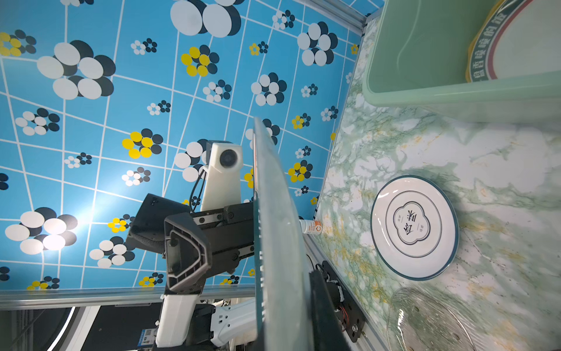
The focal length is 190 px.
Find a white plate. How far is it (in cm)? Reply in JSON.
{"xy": [413, 222], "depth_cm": 38.0}
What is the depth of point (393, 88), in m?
0.294
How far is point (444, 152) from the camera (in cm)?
35.4
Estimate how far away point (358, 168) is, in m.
0.563
